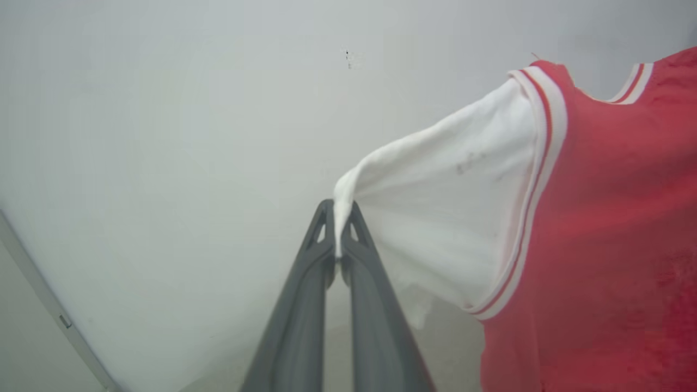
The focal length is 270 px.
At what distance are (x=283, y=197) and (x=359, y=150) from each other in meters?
0.20

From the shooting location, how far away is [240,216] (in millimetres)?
599

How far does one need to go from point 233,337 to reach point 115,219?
1.280 ft

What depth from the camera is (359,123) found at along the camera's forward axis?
0.60 meters

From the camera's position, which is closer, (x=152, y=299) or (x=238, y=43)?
(x=238, y=43)

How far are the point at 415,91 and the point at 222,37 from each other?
0.42 m

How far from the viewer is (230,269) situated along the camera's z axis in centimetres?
62.0

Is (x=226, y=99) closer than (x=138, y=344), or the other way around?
(x=226, y=99)

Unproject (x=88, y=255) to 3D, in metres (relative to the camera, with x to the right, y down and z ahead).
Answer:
(-0.570, 0.151, 0.559)

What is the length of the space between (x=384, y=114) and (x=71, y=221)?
72.1cm

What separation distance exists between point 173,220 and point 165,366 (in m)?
0.40

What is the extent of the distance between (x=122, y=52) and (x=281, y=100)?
31.1 cm

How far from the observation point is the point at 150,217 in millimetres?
566

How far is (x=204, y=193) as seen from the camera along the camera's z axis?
0.57 metres

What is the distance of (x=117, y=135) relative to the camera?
520mm

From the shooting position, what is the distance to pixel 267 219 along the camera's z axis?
24.03 inches

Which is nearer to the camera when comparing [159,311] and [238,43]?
[238,43]

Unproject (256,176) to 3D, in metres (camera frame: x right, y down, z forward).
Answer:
(-0.200, -0.026, 0.586)

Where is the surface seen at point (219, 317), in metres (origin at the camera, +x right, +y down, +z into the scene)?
(-0.312, 0.319, 0.642)

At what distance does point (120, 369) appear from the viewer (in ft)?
2.06

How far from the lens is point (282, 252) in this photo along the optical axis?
2.078ft
